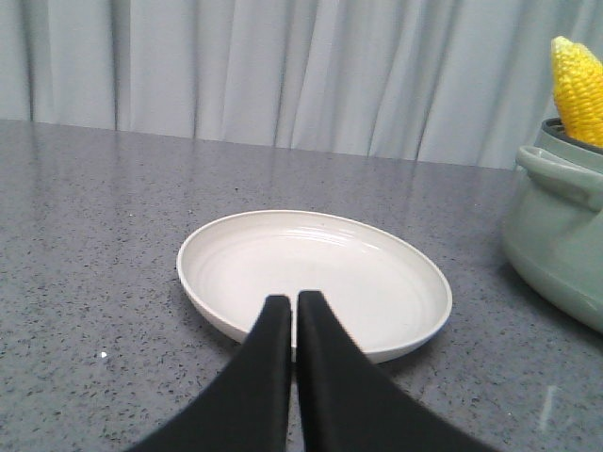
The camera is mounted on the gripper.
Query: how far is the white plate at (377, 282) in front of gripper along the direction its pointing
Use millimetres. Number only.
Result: 223
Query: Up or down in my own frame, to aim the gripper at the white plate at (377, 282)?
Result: down
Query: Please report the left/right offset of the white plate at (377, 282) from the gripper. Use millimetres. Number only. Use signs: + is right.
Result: 71
